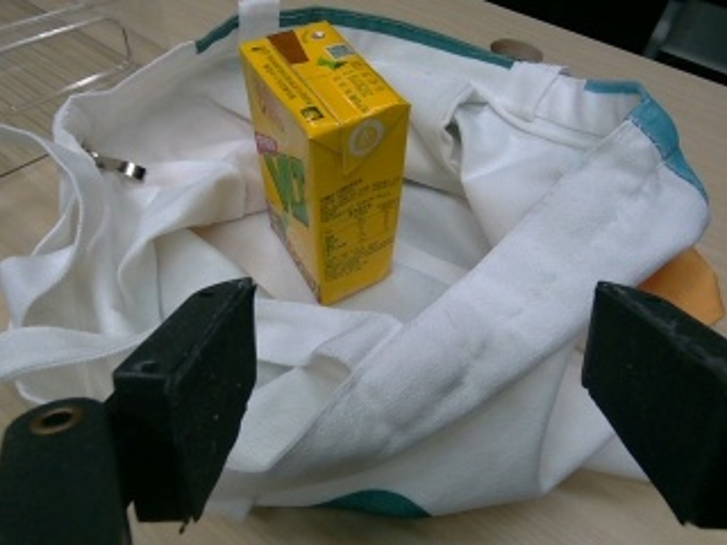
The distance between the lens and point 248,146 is 0.276 meters.
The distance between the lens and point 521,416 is 0.169 meters.
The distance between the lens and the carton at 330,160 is 0.175 meters.
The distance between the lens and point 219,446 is 0.081 meters.
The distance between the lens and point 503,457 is 0.167 meters.
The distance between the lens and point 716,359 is 0.069 meters.
